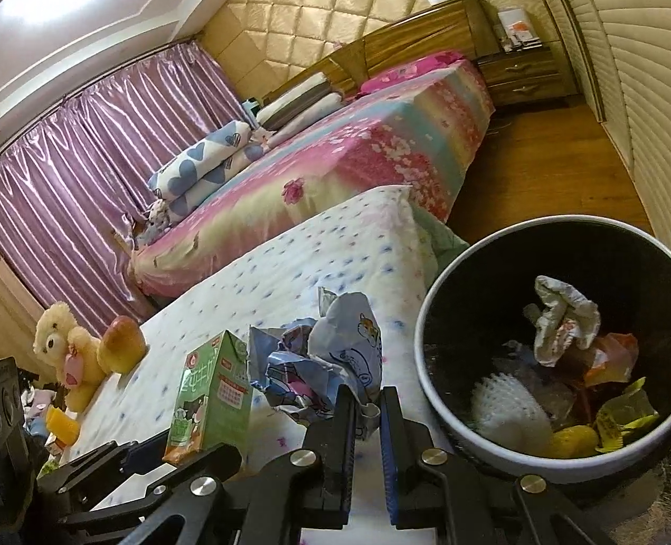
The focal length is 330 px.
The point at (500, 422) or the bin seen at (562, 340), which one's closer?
the point at (500, 422)
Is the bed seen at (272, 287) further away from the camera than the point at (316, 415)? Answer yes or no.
yes
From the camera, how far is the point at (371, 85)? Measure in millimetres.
approx. 1969 millimeters
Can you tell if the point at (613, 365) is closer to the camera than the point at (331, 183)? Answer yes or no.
yes
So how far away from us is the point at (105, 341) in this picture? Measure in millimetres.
approx. 428 millimeters
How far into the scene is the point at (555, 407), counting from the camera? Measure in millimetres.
approx. 206 millimeters
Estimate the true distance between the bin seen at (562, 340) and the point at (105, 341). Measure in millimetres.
approx. 599 millimeters
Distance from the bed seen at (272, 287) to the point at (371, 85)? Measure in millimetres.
approx. 2091 millimeters
